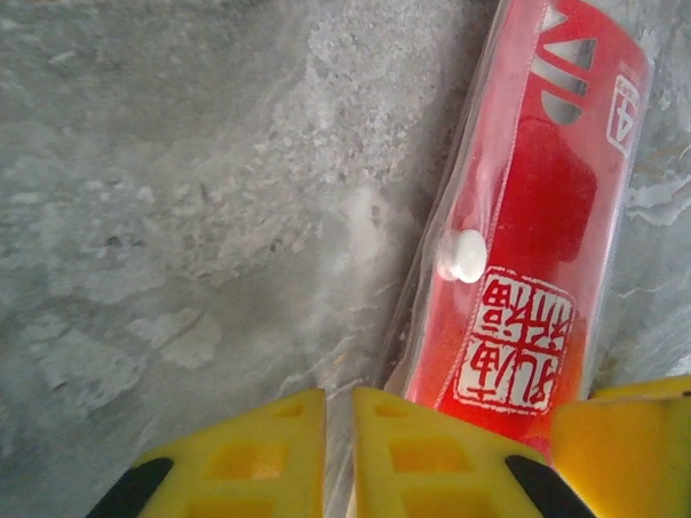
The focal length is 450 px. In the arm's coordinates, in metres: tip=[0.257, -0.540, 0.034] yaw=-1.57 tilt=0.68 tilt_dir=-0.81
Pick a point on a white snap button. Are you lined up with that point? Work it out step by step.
White snap button: at (463, 254)
Going straight down, the gripper lands at: (316, 399)
Offset right in the picture ≈ 0.030 m
Offset up in the picture ≈ 0.032 m
Picture right, in the arm's axes = (cos(yaw), sin(yaw)) = (cos(-1.57), sin(-1.57)) = (0.001, -1.000)
Picture up, in the arm's axes = (-sin(yaw), cos(yaw)) = (1.000, 0.001)
Move = offset right × picture right + offset up × picture up = 0.030 × (0.001, -1.000) + 0.032 × (1.000, 0.001) = (0.032, -0.030) m
New position = tip + move = (0.257, -0.540) + (0.032, -0.030) = (0.289, -0.570) m
Distance to move = √(0.032² + (-0.030)²) = 0.044 m
Lined up (within 0.02 m)? 0.044 ≥ 0.02, so no
